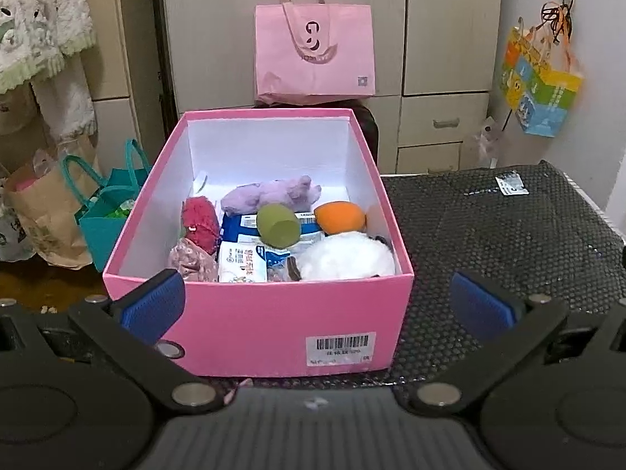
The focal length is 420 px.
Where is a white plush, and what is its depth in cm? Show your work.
Position in the image: (350, 255)
Edges: (296, 260), (391, 252)
Apparent span = sqrt((391 - 296)**2 + (260 - 252)**2) = 95 px
Real span ~ 6.8 cm
Distance from the camera = focal length * real span / apparent span = 420 * 6.8 / 95 = 30.1 cm
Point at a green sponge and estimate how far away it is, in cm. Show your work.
Position in the image: (278, 227)
Edges: (278, 204), (278, 249)
Apparent span = 249 - 204 = 45 px
Real span ~ 4.5 cm
Distance from the camera = focal length * real span / apparent span = 420 * 4.5 / 45 = 42.0 cm
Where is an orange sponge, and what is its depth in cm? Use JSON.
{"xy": [337, 217], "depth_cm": 41.1}
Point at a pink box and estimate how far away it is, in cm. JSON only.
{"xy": [263, 331], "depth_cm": 27.0}
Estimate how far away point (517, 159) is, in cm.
125.5
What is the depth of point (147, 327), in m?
0.11
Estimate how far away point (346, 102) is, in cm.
118.0
